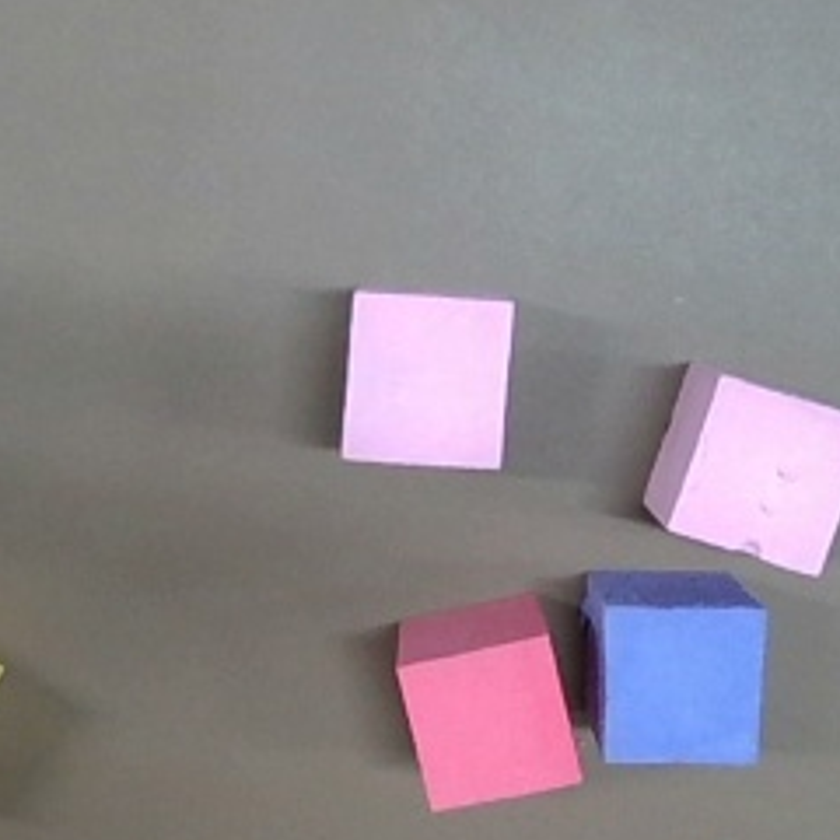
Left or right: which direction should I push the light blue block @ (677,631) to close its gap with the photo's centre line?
left
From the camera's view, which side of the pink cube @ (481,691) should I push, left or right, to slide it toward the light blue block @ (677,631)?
left
